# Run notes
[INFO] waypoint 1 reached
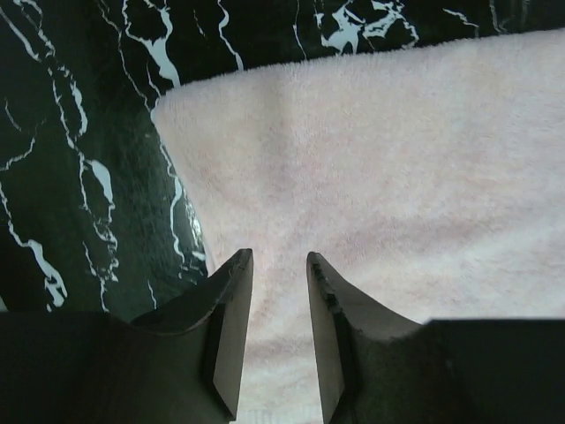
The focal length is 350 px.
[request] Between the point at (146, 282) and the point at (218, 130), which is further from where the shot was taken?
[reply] the point at (146, 282)
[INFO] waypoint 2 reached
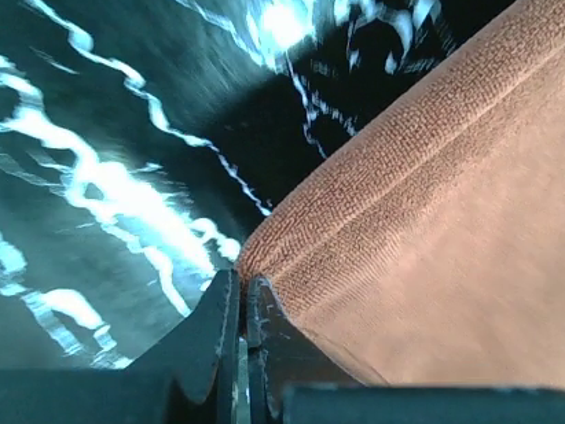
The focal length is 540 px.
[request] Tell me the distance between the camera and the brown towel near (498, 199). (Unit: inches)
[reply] ~8.8 inches
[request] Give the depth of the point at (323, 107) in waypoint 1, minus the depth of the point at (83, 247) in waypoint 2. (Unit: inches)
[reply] -1.2 inches
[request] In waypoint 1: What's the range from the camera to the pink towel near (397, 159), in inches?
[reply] ~8.3 inches
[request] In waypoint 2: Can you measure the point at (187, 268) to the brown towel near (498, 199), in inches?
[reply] ~5.3 inches
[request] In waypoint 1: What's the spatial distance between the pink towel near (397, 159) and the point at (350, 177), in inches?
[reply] ~1.2 inches
